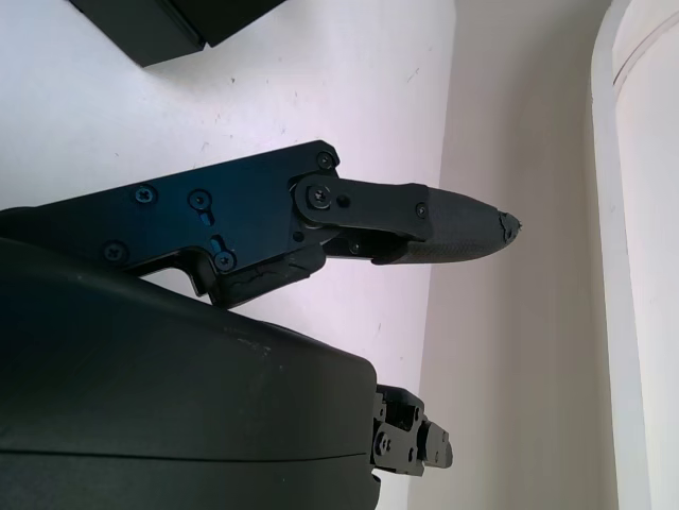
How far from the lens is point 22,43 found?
142 millimetres

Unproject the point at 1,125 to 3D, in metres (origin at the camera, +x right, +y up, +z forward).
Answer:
(-0.115, 0.043, 0.137)

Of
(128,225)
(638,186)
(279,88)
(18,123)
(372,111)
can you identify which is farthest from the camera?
(638,186)

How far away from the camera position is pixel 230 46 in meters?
0.23

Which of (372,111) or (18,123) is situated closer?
(18,123)

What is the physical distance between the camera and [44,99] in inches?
5.80

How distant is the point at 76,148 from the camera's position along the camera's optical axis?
0.16 m

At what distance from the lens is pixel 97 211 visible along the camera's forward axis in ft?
0.22

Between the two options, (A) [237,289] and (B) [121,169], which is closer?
(A) [237,289]

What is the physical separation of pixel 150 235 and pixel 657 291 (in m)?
0.74

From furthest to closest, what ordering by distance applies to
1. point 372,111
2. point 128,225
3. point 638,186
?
point 638,186
point 372,111
point 128,225

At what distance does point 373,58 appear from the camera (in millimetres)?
411

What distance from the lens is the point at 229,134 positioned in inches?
9.10

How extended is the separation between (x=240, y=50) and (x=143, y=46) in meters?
0.08

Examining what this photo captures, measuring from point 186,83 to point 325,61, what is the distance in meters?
0.15

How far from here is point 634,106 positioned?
726mm

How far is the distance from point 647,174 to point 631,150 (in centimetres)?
5.0

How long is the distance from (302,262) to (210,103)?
0.17m

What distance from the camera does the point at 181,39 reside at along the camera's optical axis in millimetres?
167

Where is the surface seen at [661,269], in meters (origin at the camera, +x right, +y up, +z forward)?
(0.479, -0.020, 0.631)

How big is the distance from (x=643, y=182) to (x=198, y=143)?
73.4 cm

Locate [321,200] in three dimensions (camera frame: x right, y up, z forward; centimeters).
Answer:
(-0.5, 1.1, 8.4)
